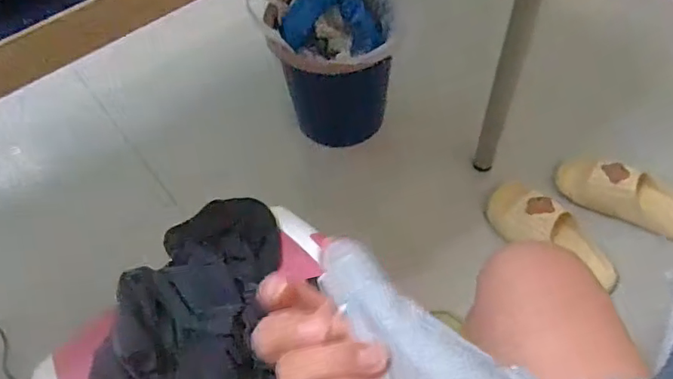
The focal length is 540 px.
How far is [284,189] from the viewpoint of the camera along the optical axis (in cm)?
141.6

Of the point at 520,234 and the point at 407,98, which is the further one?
the point at 407,98

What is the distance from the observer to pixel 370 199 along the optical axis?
4.694ft

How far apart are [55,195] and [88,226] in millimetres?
96

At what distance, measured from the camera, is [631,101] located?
5.091 feet

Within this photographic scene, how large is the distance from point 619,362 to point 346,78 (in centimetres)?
79.1

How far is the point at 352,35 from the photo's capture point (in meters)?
1.097

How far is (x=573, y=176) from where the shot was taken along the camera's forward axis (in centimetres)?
111.9

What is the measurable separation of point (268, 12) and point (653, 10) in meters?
1.031

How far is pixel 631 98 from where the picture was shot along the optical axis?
1.549m

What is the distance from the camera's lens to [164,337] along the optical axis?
0.440 m

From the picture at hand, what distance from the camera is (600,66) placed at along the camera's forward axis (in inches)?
62.48

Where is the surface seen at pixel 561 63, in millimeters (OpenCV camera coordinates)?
(669, -372, 1649)

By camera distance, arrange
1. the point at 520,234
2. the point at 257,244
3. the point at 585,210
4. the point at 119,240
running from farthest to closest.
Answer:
the point at 119,240
the point at 585,210
the point at 520,234
the point at 257,244

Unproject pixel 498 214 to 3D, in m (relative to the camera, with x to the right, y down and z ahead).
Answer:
(0.316, 0.050, 1.069)

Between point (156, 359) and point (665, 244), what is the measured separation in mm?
1013

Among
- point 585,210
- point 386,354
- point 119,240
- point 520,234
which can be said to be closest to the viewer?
point 386,354

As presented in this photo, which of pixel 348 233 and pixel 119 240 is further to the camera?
pixel 348 233

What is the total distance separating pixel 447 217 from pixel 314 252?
0.884 metres

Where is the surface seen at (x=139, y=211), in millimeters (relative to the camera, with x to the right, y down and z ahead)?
(-467, 53, 1279)

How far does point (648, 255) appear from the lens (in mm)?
1080

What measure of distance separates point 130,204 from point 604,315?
1.065 metres

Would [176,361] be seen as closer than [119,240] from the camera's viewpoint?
Yes
